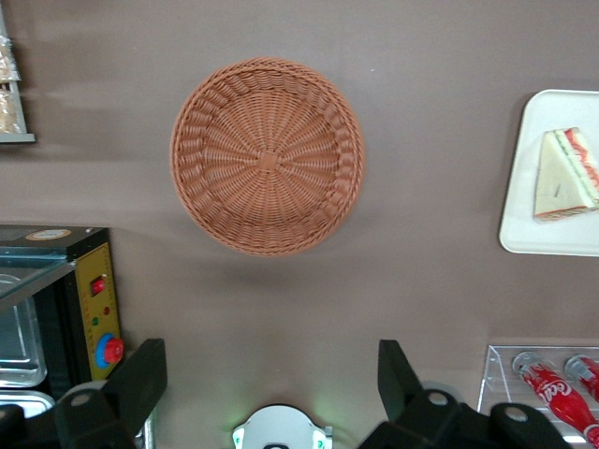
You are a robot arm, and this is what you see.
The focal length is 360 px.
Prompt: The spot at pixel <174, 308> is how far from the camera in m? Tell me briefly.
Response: Around 0.676 meters.

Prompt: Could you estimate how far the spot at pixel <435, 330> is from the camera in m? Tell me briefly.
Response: The depth is 0.675 meters.

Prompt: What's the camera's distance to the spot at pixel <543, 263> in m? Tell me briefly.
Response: 0.636 meters or so.

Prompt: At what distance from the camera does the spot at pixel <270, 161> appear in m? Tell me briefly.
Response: I'd estimate 0.589 meters.

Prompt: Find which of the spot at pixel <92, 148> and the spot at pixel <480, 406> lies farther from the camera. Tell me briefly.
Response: The spot at pixel <480, 406> is deeper.

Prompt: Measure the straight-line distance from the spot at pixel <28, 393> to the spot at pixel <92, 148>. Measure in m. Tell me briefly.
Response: approx 0.410 meters

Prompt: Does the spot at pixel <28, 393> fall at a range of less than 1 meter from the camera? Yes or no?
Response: Yes

